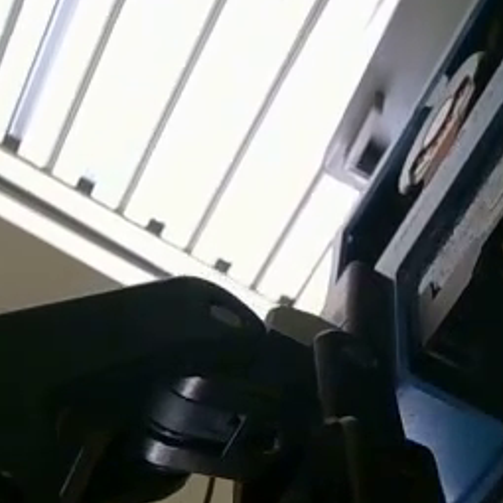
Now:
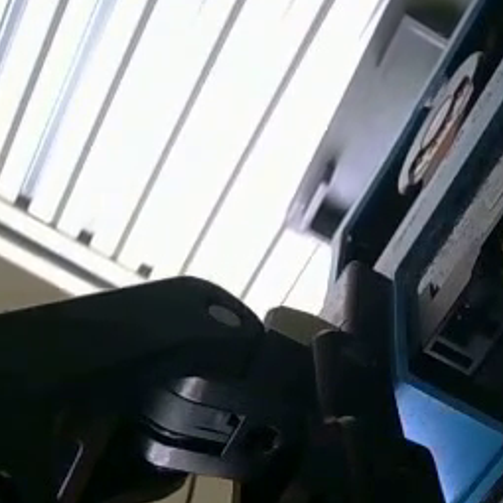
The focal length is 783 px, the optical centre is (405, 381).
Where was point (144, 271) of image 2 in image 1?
[156, 227]
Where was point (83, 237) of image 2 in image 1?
[83, 186]
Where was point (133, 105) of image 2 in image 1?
[142, 23]
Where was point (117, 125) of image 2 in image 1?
[123, 48]
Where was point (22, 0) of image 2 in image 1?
out of view
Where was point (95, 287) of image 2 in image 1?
[97, 247]
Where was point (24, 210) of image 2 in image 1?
[13, 151]
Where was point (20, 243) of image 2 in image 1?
[9, 192]
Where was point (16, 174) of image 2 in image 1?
[2, 111]
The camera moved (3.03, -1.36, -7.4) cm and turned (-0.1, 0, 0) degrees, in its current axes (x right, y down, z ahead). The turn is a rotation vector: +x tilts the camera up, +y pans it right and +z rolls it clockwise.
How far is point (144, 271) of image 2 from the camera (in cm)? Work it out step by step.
Same point in image 1: (156, 227)
Lens distortion: small
With the camera's turn undone = (156, 227) rotated by (0.1, 0, 0) degrees = (156, 226)
Shift in y = 226 - 271 = -45 px
Pixels from centre = 226 - 381 = -155 px
Depth = (focal length * move down - pixels from centre * move ahead) / shift = (783 * (-1.36) - (-155) * (-7.4)) / (-45) = (-1064.88 - 1147) / (-45) = -2211.88 / (-45) = 49.2 cm
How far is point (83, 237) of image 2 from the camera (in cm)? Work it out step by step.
Same point in image 1: (83, 186)
Lens distortion: small
With the camera's turn undone = (83, 186) rotated by (0.1, 0, 0) degrees = (83, 185)
Shift in y = 185 - 237 = -52 px
Pixels from centre = 185 - 381 = -196 px
Depth = (focal length * move down - pixels from centre * move ahead) / shift = (783 * (-1.36) - (-196) * (-7.4)) / (-52) = (-1064.88 - 1450.4) / (-52) = -2515.28 / (-52) = 48.4 cm
